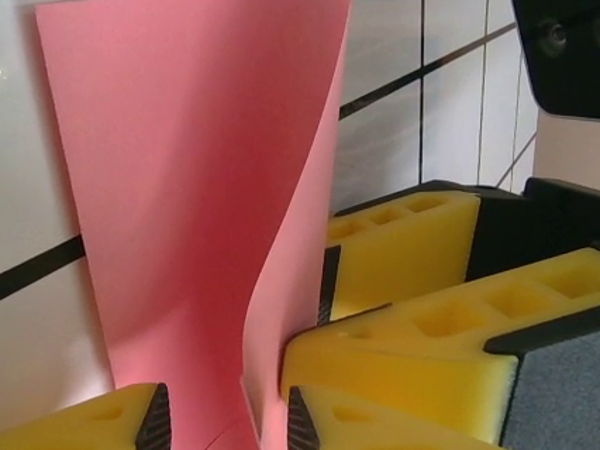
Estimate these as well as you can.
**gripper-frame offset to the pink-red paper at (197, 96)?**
0.6cm left, 4.2cm up, 4.0cm forward

